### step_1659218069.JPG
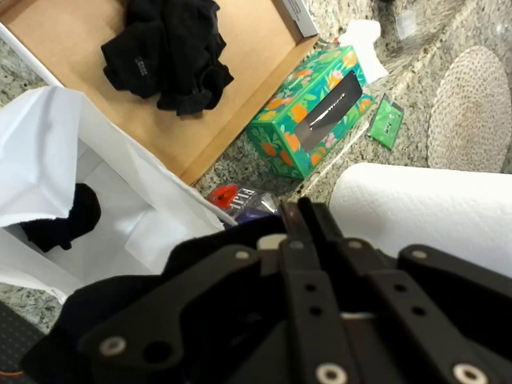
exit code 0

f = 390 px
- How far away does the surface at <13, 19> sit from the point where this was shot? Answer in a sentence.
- I'd estimate 457 mm.
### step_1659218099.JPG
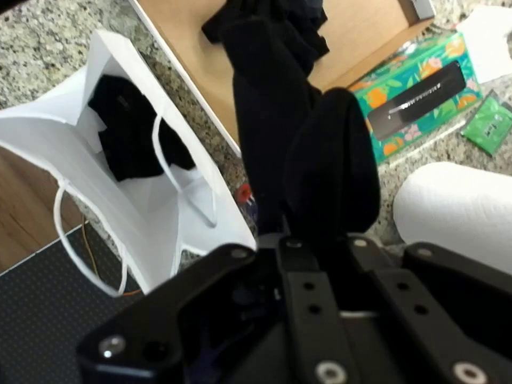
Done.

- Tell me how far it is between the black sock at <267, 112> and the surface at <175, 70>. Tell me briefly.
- Straight line: 494 mm.
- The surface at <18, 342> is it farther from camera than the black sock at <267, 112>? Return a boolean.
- true
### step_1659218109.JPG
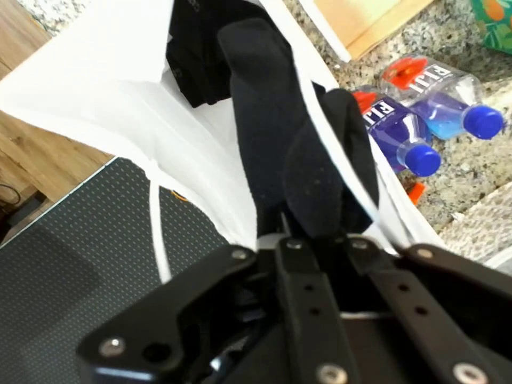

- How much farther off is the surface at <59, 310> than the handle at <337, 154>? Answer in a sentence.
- It's 1602 mm farther away.
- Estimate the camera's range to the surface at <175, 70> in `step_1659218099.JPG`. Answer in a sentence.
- Its depth is about 606 mm.
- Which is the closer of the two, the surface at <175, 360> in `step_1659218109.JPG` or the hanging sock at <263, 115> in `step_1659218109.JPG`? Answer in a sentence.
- The nearer one is the surface at <175, 360> in `step_1659218109.JPG`.
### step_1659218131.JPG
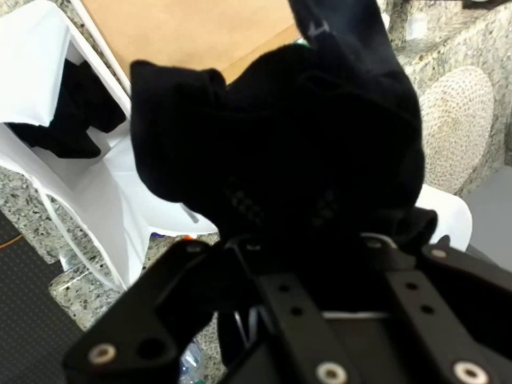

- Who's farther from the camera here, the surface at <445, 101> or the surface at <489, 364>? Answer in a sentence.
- The surface at <445, 101> lies farther out.
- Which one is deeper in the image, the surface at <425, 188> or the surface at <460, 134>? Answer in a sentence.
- My answer is the surface at <460, 134>.
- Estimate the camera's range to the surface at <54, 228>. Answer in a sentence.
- It's roughly 652 mm from the lens.
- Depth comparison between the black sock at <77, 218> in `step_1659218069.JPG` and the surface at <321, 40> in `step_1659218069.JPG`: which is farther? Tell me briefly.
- The surface at <321, 40> in `step_1659218069.JPG`.
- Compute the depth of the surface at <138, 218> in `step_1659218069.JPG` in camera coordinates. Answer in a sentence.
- I'd estimate 589 mm.
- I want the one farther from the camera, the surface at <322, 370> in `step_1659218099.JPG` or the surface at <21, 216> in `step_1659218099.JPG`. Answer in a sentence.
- That would be the surface at <21, 216> in `step_1659218099.JPG`.
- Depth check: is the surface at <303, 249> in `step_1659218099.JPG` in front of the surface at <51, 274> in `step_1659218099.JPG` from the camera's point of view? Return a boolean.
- true
